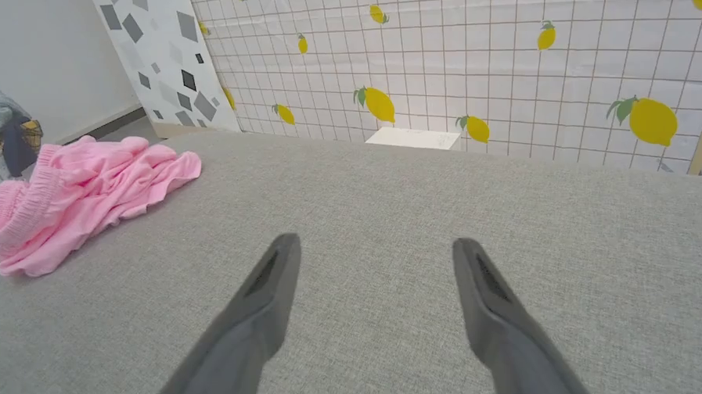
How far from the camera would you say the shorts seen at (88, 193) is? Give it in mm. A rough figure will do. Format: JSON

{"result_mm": 376}

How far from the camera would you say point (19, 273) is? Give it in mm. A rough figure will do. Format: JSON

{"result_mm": 362}

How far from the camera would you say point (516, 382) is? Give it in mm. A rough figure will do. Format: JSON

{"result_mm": 70}

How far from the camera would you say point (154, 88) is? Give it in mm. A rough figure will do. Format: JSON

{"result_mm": 1479}

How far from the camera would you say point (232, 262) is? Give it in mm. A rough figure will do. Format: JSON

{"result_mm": 305}

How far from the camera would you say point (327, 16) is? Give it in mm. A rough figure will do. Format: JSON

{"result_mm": 932}

